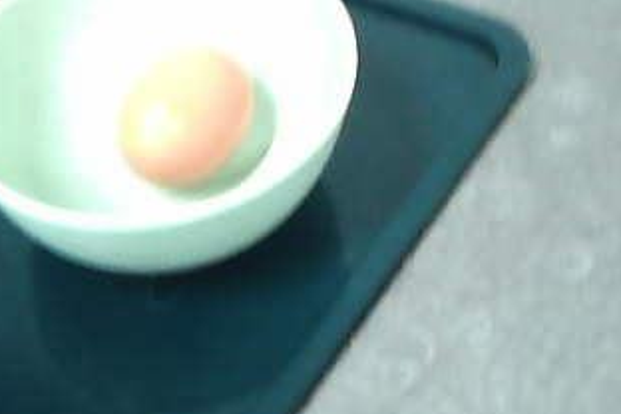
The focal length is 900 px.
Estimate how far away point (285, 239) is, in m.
0.321
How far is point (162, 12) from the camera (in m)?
0.337
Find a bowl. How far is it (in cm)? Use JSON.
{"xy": [42, 68], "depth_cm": 32.7}
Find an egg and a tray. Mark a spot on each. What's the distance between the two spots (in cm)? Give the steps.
Egg: pixel (192, 132), depth ≈ 30.0 cm
Tray: pixel (68, 395), depth ≈ 29.6 cm
Gap across the image ≈ 9.6 cm
Depth gap = 30.0 − 29.6 = 0.4 cm
Straight-line distance = √(gap across the image² + depth gap²) = √(9.6² + 0.4²) = 9.6 cm
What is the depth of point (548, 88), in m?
0.351
